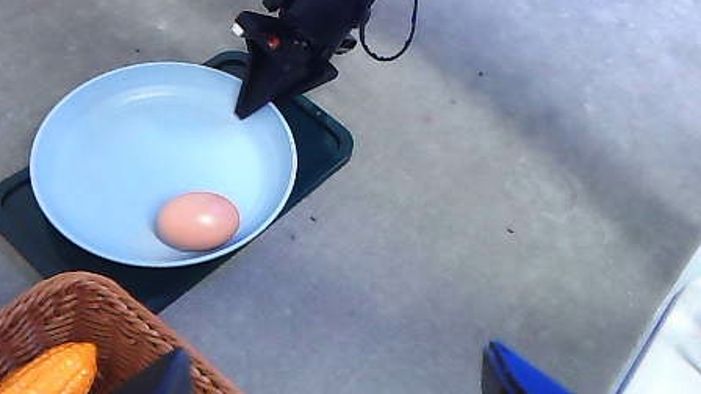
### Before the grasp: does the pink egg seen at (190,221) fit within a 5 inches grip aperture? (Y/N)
Y.

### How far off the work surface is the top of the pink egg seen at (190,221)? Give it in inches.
1.9

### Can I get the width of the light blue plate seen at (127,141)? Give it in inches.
8.0

